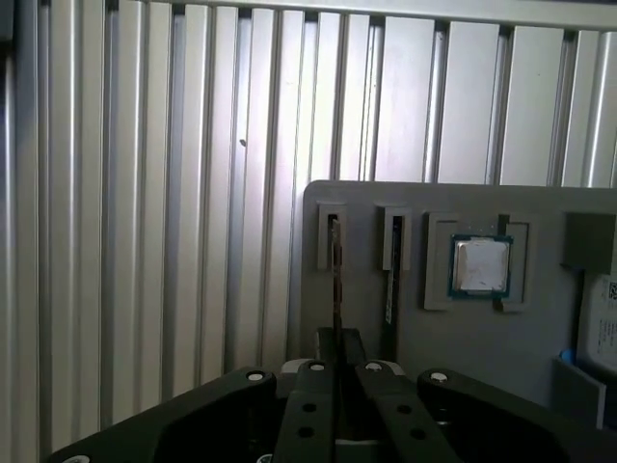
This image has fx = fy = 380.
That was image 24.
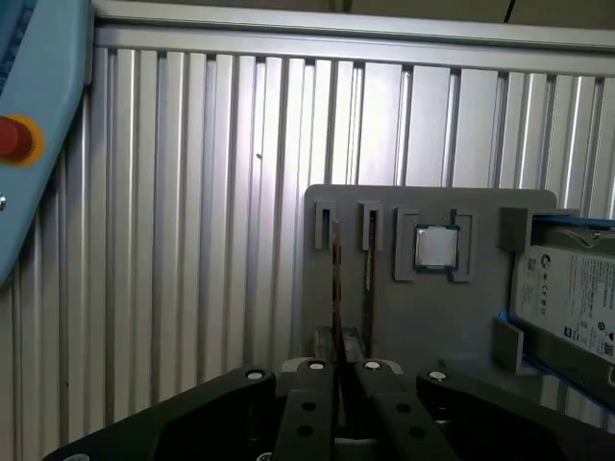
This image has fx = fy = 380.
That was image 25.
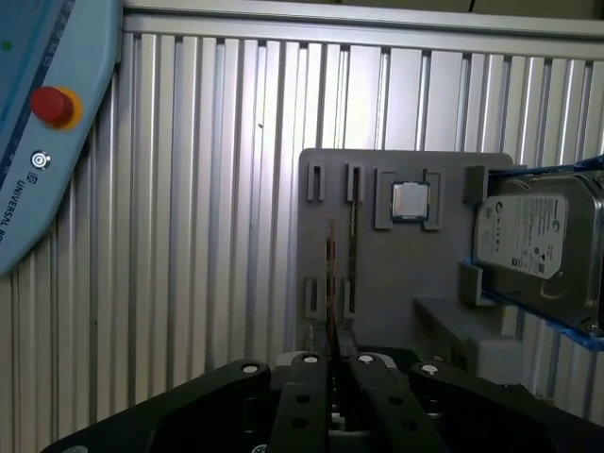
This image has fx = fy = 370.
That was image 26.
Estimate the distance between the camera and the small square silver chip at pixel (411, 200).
Depth: 13.7 inches.
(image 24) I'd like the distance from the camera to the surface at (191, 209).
I'd say 9.3 inches.
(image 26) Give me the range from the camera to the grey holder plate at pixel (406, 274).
Maybe 14.4 inches.
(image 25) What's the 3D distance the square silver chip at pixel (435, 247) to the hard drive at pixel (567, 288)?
About 3.6 inches.
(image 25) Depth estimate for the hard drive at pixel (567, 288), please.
About 9.7 inches.
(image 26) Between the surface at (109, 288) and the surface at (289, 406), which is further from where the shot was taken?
The surface at (109, 288), by depth.
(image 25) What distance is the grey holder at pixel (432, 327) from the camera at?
It's about 12.5 inches away.
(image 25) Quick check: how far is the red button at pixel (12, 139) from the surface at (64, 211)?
Approximately 2.8 inches.
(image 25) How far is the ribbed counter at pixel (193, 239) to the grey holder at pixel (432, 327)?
~8.4 inches
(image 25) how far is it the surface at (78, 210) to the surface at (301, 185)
Approximately 7.3 inches.
